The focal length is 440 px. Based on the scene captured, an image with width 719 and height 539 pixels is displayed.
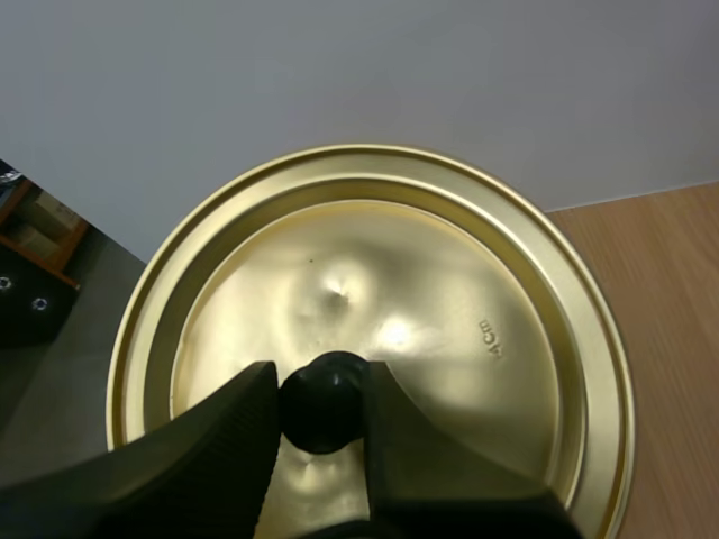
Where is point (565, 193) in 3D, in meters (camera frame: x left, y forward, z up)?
(-0.173, 0.381, 0.066)

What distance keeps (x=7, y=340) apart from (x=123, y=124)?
2146 mm

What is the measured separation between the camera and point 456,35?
27.8cm

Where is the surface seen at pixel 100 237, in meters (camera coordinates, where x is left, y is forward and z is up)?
(1.378, 2.239, 0.161)

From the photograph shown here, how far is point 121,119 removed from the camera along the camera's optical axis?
346 millimetres

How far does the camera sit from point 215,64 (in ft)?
0.993

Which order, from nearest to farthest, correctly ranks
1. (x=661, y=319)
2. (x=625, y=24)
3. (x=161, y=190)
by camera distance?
1. (x=625, y=24)
2. (x=661, y=319)
3. (x=161, y=190)

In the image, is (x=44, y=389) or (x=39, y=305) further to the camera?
(x=39, y=305)

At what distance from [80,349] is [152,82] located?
1801mm

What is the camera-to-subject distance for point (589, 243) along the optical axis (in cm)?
36.5

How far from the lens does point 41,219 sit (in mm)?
2230

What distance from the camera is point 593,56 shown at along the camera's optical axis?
0.284 metres

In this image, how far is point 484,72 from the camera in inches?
11.67

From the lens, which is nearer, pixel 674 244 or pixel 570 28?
pixel 570 28

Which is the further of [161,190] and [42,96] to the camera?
[161,190]

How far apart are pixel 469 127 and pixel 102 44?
0.870 ft

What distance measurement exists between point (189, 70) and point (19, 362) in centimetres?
212.9

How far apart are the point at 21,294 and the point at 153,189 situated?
1946 millimetres

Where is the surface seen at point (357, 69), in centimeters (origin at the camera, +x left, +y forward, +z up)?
(0.7, 30.0, 13.8)

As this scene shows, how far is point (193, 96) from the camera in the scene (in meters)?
0.324

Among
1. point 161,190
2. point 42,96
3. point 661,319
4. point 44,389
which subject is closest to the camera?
point 661,319

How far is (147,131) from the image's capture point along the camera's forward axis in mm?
354

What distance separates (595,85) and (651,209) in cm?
12.7
